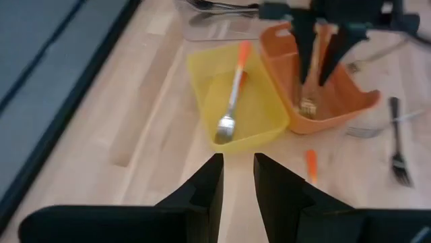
wrist camera: gripper needs up or down to point at the orange handle @ [243, 53]?
a: up
b: down
Answer: a
With 18cm more along my pointing direction, would I still be short of the orange handle @ [243, 53]?
a: No
b: Yes
Answer: b
Could you tell me how far to the left or right the orange handle @ [243, 53] is from the fingers?
a: left by 3.6cm
b: right by 3.6cm
Answer: b
